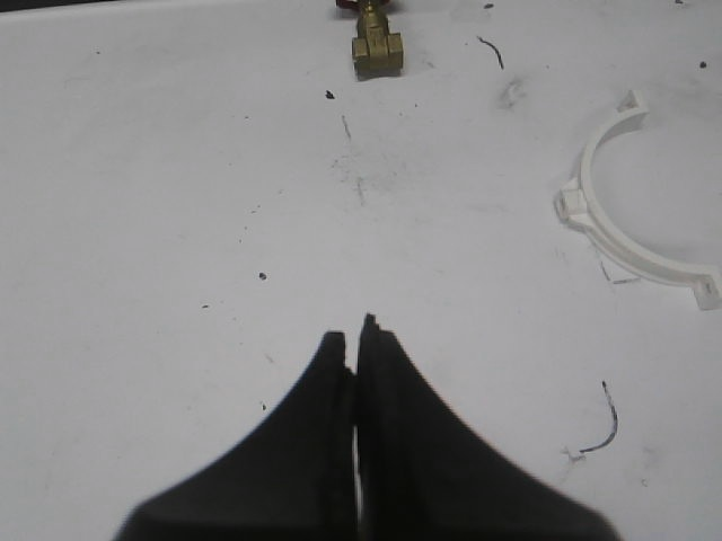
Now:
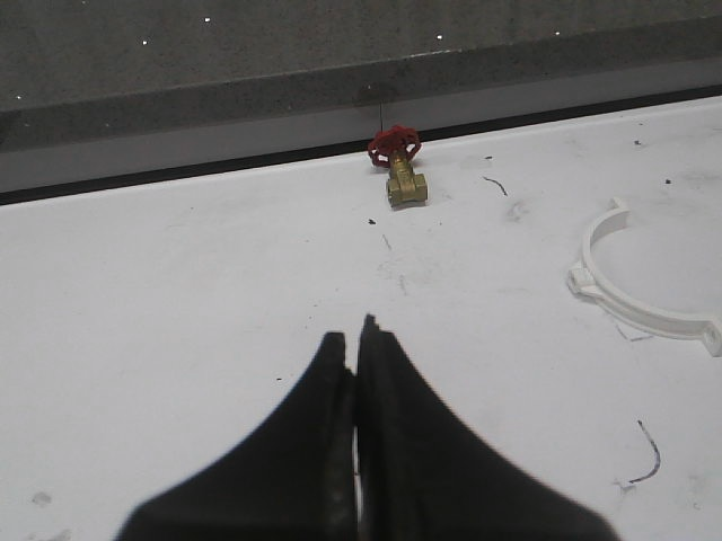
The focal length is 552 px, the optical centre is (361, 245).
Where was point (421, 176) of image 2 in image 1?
[397, 36]
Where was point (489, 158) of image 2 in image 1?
[488, 7]
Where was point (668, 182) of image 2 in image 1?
[703, 65]
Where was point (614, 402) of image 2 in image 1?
[580, 360]
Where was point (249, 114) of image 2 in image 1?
out of view
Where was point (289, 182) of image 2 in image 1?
[227, 22]
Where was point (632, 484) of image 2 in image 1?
[582, 454]
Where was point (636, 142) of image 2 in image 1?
[674, 0]
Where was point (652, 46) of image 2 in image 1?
out of view
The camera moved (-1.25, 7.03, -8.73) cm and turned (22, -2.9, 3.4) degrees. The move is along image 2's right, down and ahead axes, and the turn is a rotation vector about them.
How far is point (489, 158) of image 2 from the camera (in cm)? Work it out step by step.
Match in image 1: (488, 7)
Lens distortion: small
Without the rotation = (488, 7) rotated by (-22, 2.9, -3.4) degrees = (499, 224)
Shift in y = 224 - 158 = 66 px
Pixels from centre = 224 - 245 = -21 px
Depth = (focal length * move down - pixels from centre * move ahead) / shift = (552 * 7.03 - (-21) * (-8.73)) / 66 = (3880.56 - 183.33) / 66 = 3697.23 / 66 = 56.0 cm
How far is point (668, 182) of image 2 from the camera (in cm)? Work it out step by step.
Match in image 1: (703, 65)
Lens distortion: small
Without the rotation = (703, 65) rotated by (-22, 2.9, -3.4) degrees = (718, 261)
Shift in y = 261 - 182 = 79 px
Pixels from centre = 261 - 245 = 16 px
Depth = (focal length * move down - pixels from centre * move ahead) / shift = (552 * 7.03 - 16 * (-8.73)) / 79 = (3880.56 - (-139.68)) / 79 = 4020.24 / 79 = 50.9 cm
